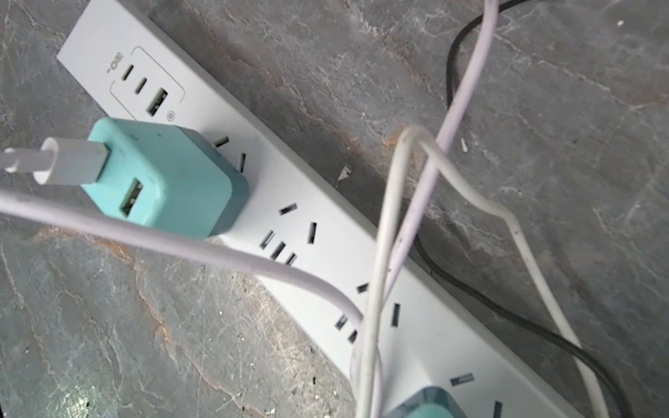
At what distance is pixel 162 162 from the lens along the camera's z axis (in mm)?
147

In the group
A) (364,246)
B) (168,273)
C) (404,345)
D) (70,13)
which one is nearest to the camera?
(404,345)

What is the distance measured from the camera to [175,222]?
0.153 metres

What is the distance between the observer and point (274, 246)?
0.581 feet

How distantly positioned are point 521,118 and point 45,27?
0.273 m

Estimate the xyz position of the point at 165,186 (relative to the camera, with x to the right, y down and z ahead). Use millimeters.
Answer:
(-54, -7, 141)

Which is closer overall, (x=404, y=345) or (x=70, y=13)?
(x=404, y=345)

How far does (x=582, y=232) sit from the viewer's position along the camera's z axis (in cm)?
17.5

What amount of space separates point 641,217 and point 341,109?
5.23 inches

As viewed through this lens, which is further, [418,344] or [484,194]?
[484,194]

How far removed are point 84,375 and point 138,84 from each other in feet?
0.400

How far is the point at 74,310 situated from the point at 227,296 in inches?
2.78

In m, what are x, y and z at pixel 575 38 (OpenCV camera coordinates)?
(0.106, -0.070, 0.182)

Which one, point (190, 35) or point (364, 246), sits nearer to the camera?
point (364, 246)

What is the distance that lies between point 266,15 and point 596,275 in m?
0.182

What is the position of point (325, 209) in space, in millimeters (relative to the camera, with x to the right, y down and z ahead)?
(-3, 0, 171)

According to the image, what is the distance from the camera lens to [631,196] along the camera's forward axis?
0.175 m

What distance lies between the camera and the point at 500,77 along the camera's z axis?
0.598 ft

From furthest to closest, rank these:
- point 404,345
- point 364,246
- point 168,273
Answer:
point 168,273 > point 364,246 > point 404,345

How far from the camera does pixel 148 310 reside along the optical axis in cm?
19.4

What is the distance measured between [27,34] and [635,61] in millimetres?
331

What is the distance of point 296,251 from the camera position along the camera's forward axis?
0.174 metres

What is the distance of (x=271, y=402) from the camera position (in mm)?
185
